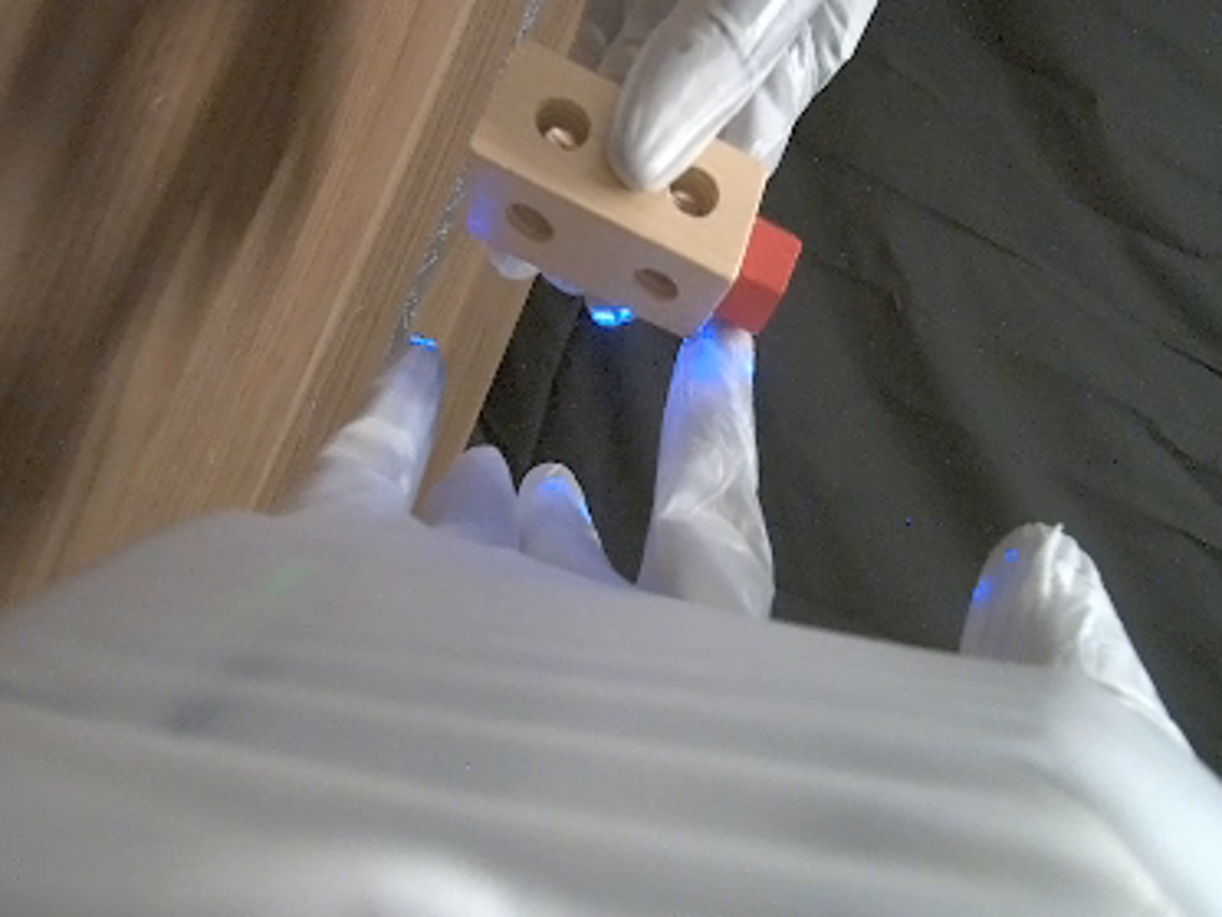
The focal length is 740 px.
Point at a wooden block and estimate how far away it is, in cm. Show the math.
Pixel: (540, 165)
Endpoints: (479, 127), (741, 264)
Size in pixels = √((741 - 479)² + (264 - 127)²) = 296 px
Real size ≈ 5.0 cm
Depth = focal length · real size / size in pixels = 740 · 5.0 / 296 = 12.5 cm
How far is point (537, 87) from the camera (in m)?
0.129
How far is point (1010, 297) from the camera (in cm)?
71.3
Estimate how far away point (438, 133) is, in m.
0.379
